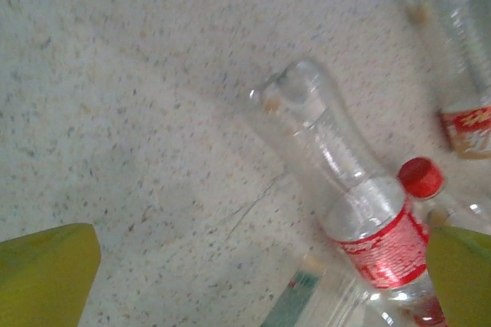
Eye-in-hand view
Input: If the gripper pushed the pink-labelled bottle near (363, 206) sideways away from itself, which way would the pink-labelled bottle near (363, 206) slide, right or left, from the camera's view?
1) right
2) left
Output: 1) right
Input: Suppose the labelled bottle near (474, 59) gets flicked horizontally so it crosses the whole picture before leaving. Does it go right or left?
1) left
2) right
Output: 1) left
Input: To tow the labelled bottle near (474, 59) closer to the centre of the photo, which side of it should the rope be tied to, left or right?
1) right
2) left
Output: 2) left
